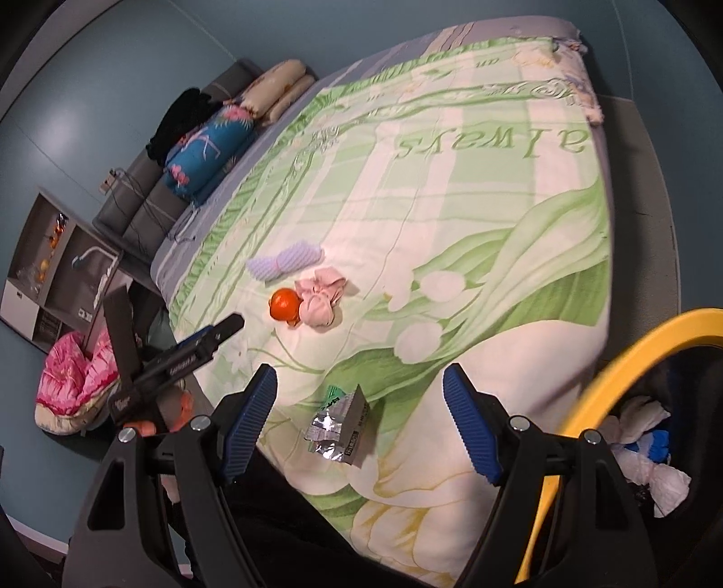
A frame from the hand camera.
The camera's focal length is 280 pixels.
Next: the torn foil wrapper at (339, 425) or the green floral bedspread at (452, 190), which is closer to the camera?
The torn foil wrapper.

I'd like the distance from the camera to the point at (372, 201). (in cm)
Roughly 43.6cm.

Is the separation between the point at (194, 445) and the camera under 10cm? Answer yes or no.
Yes.

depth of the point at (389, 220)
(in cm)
Roughly 38.9cm.

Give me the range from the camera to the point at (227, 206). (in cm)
Roughly 99.0cm.

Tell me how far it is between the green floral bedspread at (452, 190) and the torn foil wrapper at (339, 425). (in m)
Roughly 0.314m.

